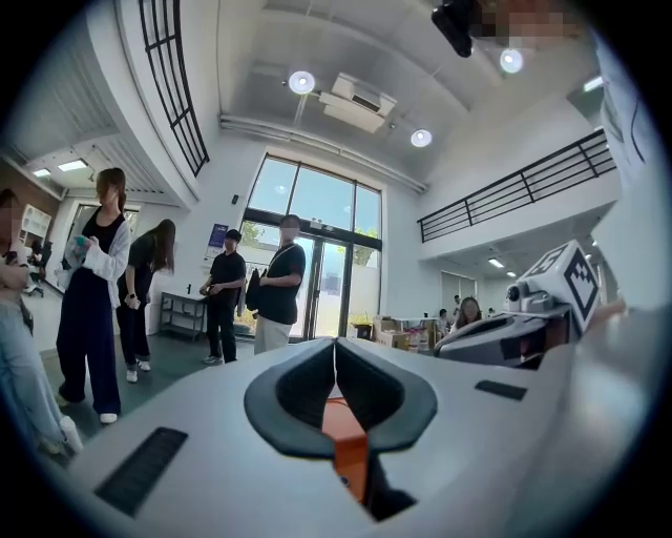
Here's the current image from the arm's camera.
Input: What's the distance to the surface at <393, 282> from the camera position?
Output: about 3.76 m
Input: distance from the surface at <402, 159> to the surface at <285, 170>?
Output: about 3.76 m
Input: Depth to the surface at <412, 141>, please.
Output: about 3.08 m
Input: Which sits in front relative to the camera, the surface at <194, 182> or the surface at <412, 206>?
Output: the surface at <194, 182>
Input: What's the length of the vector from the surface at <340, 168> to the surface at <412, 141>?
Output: about 1.96 m
